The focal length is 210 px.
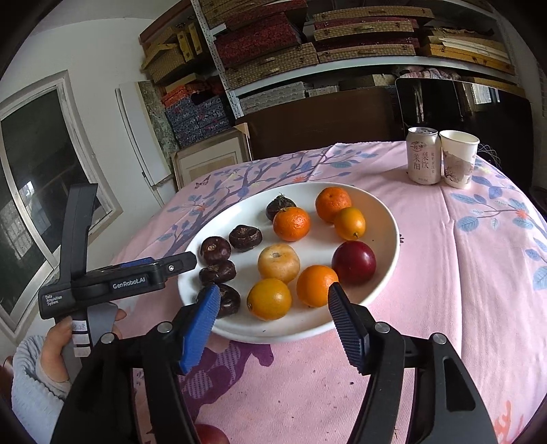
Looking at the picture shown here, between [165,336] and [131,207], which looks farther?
[131,207]

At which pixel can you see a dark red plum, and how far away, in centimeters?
(353, 261), 16.7 centimeters

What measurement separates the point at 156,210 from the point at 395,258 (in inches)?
59.95

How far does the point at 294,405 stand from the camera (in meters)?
0.117

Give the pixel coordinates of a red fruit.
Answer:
(209, 434)

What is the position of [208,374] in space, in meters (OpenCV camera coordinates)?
(-0.061, 0.130, 0.154)

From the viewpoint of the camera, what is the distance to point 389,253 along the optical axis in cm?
16.9

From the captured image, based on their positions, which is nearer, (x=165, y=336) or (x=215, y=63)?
(x=165, y=336)

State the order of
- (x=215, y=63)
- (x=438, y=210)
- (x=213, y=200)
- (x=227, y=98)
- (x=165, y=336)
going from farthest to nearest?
1. (x=227, y=98)
2. (x=215, y=63)
3. (x=213, y=200)
4. (x=438, y=210)
5. (x=165, y=336)

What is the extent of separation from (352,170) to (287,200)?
17.9 centimetres

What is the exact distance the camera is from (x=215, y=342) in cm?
18.3

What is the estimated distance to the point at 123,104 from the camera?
94.2 centimetres

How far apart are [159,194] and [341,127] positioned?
127.7cm

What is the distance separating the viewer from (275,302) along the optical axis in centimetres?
16.1

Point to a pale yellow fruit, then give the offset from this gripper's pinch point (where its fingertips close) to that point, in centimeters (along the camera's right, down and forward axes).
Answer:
(279, 263), offset (0.3, -0.8, 6.4)

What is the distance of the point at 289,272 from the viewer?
0.192 metres

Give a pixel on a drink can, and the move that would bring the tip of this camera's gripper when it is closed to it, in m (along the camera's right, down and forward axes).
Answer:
[423,154], offset (0.231, -0.158, 0.122)

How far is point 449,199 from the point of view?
22.8 centimetres

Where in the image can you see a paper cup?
(457, 159)

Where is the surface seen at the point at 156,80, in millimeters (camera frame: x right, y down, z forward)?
(-879, -1134, 1072)

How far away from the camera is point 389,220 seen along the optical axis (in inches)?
7.94

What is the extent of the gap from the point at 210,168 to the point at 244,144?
297 mm
